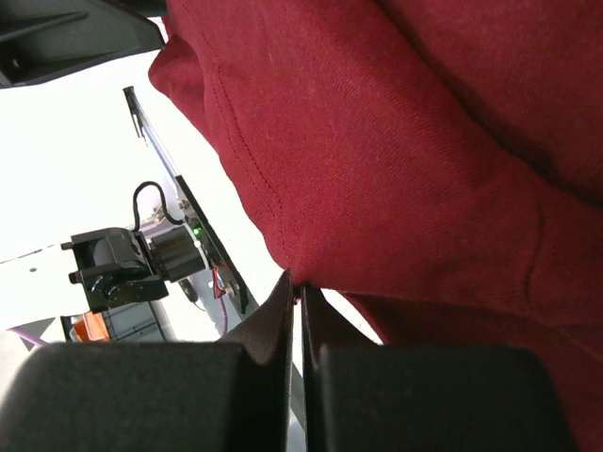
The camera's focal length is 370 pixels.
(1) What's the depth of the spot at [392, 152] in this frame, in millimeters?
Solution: 79 millimeters
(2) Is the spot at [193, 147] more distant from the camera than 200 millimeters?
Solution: yes
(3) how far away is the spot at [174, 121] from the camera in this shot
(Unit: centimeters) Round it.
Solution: 38 centimeters
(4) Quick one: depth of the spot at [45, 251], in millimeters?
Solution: 375 millimeters
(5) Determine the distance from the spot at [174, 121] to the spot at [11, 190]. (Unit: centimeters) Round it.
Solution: 40 centimeters
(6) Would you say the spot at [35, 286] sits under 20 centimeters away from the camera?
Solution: no
